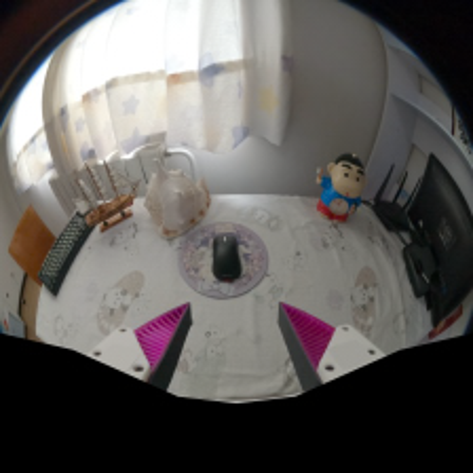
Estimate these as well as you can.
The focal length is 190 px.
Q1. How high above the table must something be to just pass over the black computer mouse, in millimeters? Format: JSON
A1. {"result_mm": 37}

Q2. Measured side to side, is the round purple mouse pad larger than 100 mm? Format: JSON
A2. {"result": true}

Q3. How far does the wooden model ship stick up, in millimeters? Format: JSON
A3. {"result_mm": 162}

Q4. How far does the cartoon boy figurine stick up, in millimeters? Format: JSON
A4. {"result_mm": 217}

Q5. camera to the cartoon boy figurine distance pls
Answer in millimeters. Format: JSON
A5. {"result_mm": 439}

